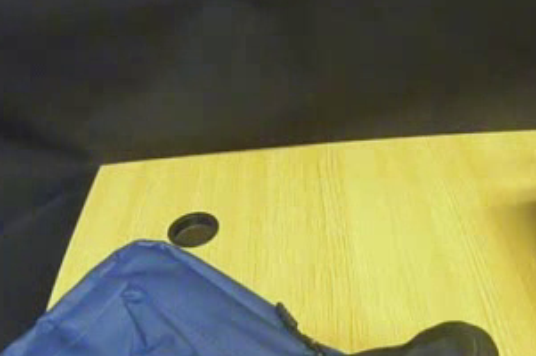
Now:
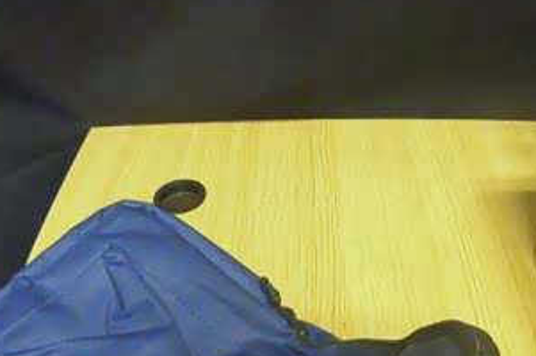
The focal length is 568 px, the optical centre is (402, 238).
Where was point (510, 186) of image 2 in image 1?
[516, 198]
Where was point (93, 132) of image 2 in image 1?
[103, 170]
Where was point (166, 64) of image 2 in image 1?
[169, 99]
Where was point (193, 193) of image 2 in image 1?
[205, 225]
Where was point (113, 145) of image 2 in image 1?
[123, 181]
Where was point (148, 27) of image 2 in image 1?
[148, 63]
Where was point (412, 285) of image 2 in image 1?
[426, 302]
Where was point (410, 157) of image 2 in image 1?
[416, 175]
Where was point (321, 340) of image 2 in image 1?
out of view
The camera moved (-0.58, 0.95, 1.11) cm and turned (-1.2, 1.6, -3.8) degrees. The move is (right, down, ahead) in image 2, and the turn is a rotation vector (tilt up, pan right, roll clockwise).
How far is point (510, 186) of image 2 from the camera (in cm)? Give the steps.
In image 1: (516, 198)
Lens distortion: too large to triangulate
Estimated depth ≈ 63.3 cm
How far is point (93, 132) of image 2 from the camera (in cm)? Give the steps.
In image 1: (103, 170)
Lens distortion: too large to triangulate
Estimated depth ≈ 64.6 cm
